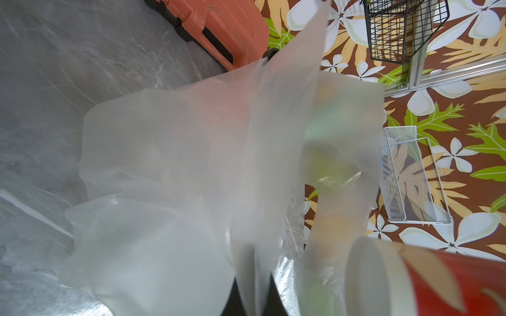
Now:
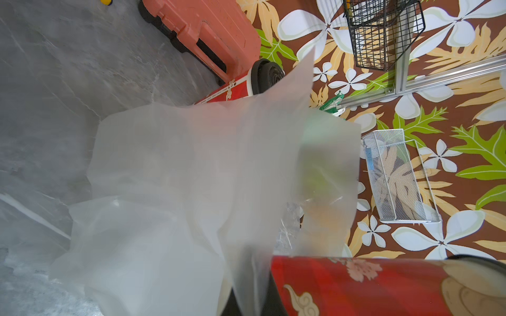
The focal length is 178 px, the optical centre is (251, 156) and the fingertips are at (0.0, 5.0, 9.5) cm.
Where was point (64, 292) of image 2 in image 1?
[65, 290]
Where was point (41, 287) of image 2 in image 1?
[41, 286]
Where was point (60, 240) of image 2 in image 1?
[61, 237]
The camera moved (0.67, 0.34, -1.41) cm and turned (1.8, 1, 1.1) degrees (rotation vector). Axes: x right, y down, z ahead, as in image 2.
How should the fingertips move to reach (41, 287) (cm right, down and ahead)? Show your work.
Match in image 1: (41, 286)
Lens distortion: small
With the camera's turn undone = (41, 286) rotated by (-1.8, -1, -1.1) degrees = (31, 302)
Shift in y = 302 - 287 = 15 px
Pixels from centre = 302 - 156 = 146 px
Depth = (focal length * move down - pixels from centre * move ahead) / shift = (178 * 0.34 - 146 * (-1.41)) / 15 = (60.52 - (-205.86)) / 15 = 266.38 / 15 = 17.8 cm
Right of the camera ~ -21.1 cm
Down from the camera ~ 12.4 cm
Offset = (right, down, depth) - fingertips = (-21.1, 12.4, 17.8) - (0.0, 5.0, 9.5) = (-21.1, 7.4, 8.3) cm
If I closed now, would that point be between the fingertips? no
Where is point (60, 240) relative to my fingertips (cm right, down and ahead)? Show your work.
Match in image 1: (61, 237)
Lens distortion: small
With the camera's turn undone = (61, 237) rotated by (-1.8, -1, -1.1) degrees = (53, 249)
Shift in y = 249 - 240 = 9 px, too small to triangulate
Depth by eye ~ 19.6 cm
Right of the camera ~ -21.1 cm
Down from the camera ~ 8.6 cm
Offset = (right, down, depth) - fingertips = (-21.1, 8.6, 19.6) - (0.0, 5.0, 9.5) = (-21.1, 3.6, 10.1) cm
If I closed now, would that point be between the fingertips? no
